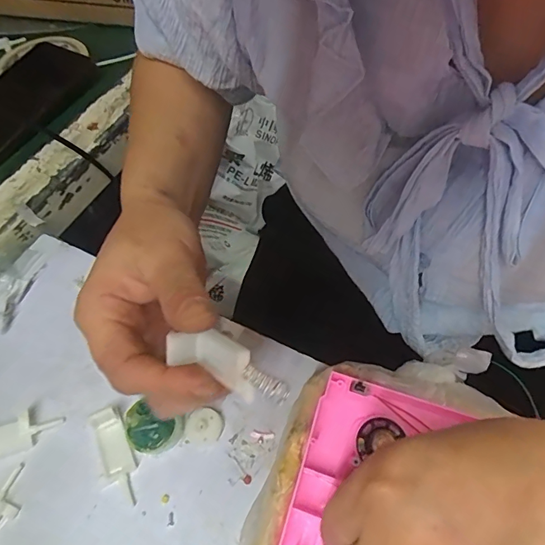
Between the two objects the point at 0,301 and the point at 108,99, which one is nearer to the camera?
the point at 0,301

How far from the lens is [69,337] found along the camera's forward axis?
324mm

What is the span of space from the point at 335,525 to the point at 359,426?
0.238ft

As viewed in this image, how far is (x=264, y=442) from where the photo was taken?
0.909ft

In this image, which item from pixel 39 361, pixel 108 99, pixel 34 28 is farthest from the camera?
pixel 34 28

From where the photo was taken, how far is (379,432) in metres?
0.236

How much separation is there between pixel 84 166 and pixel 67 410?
0.223 m

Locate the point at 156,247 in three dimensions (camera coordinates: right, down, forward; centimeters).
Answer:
(-5.8, -1.3, 21.5)

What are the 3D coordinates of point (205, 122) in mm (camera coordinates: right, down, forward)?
(-53, -122, 338)

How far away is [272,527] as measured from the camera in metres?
0.220

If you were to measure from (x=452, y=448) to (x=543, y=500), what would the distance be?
0.104 ft

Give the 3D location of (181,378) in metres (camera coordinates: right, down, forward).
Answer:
(-0.038, 0.044, 0.183)

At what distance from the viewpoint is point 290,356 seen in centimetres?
30.0

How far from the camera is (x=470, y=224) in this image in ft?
0.753

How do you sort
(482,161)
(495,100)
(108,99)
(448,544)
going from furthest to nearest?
(108,99) > (482,161) > (495,100) > (448,544)

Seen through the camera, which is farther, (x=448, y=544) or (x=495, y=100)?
(x=495, y=100)

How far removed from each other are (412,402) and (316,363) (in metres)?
0.076

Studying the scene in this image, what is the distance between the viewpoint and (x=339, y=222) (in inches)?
11.09

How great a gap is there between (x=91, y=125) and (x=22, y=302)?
0.615ft

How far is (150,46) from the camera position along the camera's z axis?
33.3 centimetres

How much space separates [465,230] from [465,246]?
0.012 m

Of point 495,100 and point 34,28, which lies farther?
point 34,28

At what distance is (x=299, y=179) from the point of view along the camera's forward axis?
0.287 m
